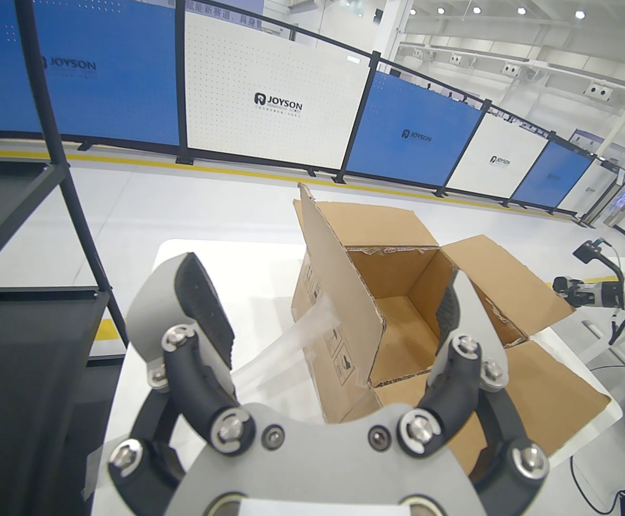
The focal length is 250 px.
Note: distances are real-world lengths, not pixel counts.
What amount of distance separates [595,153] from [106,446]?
6057 millimetres

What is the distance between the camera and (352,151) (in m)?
2.540

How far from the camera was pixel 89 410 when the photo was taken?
715 millimetres

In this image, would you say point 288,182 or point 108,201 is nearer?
point 108,201

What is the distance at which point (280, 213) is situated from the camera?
1.934 metres

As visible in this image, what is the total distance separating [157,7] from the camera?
1552mm

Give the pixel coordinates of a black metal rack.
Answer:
(36, 297)

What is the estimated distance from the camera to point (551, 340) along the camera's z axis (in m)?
0.604

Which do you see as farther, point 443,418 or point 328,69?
point 328,69

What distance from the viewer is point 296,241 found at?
5.666 ft

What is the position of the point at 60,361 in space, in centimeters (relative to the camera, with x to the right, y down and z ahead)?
(-53.6, 21.9, 52.2)

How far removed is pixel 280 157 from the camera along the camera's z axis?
2399mm

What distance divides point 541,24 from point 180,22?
5437mm

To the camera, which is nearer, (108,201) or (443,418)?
(443,418)

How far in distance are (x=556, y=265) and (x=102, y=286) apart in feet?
11.703

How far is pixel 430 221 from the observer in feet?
8.132

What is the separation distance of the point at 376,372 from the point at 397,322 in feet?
0.449

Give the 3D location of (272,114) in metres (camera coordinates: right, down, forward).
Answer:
(-0.337, -1.217, 2.144)
